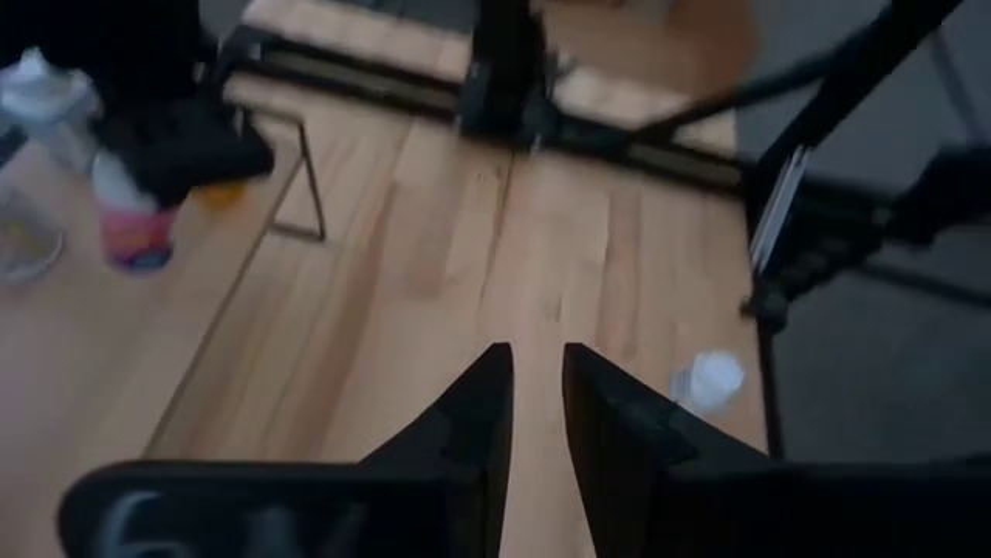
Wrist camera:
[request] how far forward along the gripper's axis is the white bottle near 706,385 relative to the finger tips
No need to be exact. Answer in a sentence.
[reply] The white bottle near 706,385 lies ahead of the gripper tips, along the gripper axis, by 13 inches.
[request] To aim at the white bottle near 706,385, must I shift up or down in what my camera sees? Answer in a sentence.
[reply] The gripper, to aim squarely at the white bottle near 706,385, must move in the image down.
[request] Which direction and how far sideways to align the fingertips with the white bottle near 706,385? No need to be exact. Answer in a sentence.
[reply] The left/right displacement of the white bottle near 706,385 relative to the tool tip is 7 inches to the right.
